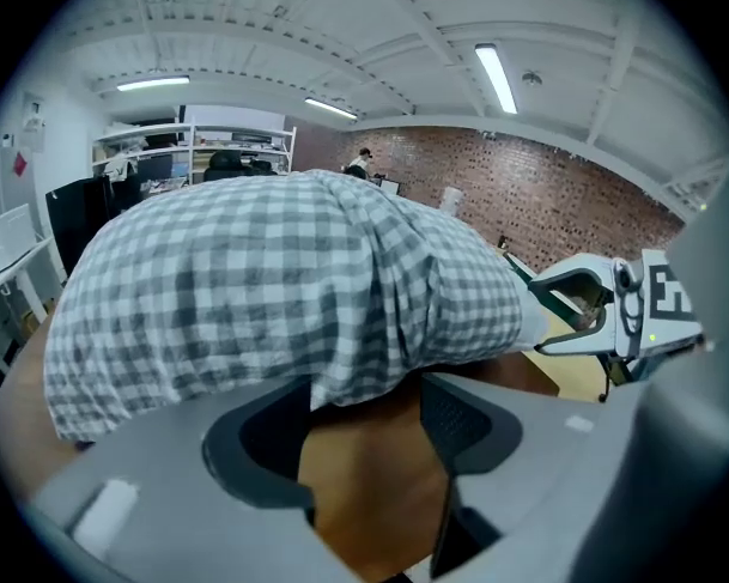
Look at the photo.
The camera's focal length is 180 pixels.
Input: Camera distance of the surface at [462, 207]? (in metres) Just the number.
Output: 2.45
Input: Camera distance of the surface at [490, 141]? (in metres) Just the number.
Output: 1.90
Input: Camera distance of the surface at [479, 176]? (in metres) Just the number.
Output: 2.17
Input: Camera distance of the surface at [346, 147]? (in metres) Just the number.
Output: 3.82
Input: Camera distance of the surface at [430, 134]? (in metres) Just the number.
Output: 2.48
